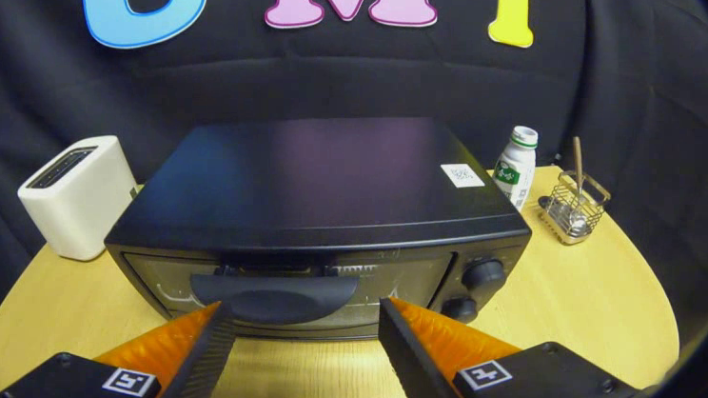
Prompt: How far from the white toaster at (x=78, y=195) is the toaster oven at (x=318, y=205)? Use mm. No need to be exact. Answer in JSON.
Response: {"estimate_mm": 392}

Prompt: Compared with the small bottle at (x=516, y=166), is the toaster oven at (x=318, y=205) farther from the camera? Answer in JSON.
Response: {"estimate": false}

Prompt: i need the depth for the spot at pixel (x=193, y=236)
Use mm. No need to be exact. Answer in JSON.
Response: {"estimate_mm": 188}

